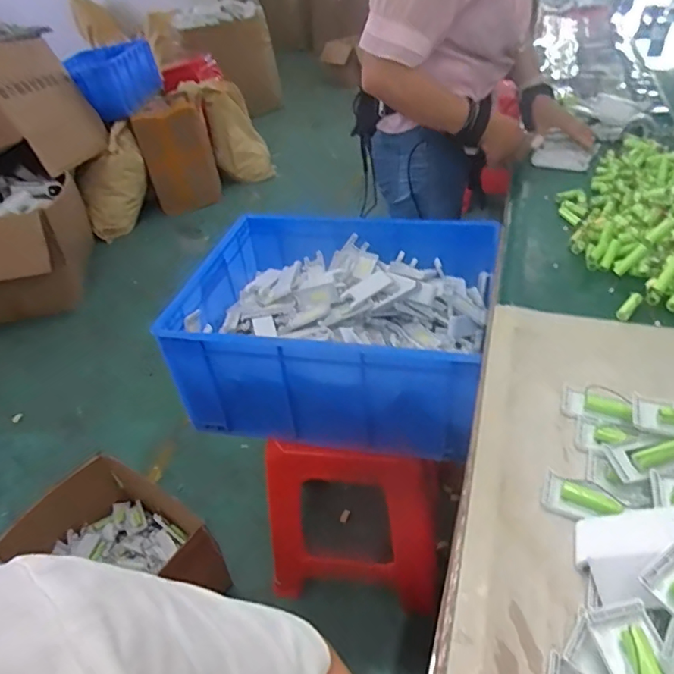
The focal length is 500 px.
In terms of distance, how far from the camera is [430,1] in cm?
82.7

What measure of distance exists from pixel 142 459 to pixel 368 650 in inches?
41.55

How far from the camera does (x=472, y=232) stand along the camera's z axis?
101.2cm

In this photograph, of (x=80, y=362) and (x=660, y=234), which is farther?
(x=80, y=362)

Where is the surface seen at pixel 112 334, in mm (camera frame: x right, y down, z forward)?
(-965, -10, 2167)

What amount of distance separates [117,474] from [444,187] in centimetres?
103.3

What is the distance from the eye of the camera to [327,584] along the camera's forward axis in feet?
3.777

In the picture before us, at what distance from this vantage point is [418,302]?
966 millimetres

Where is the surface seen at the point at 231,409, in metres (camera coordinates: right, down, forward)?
(-0.183, 0.125, 0.876)

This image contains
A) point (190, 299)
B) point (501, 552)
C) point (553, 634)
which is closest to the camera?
point (553, 634)

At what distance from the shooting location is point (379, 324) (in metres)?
0.984

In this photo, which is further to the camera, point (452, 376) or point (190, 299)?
point (190, 299)

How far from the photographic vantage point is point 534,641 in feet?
1.241

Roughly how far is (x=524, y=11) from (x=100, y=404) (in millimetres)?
1751

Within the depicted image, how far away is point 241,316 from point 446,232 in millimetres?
444

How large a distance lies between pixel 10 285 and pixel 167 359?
179.6 centimetres

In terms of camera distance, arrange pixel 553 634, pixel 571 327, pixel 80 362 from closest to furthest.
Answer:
pixel 553 634 < pixel 571 327 < pixel 80 362

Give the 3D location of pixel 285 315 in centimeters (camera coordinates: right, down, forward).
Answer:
(-10.0, -4.3, 97.5)

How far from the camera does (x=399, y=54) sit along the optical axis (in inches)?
34.22

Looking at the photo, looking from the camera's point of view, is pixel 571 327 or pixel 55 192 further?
pixel 55 192

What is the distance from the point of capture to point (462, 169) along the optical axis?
110.4 centimetres

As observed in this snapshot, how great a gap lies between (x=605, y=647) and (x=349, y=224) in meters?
0.862

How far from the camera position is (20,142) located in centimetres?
230.1
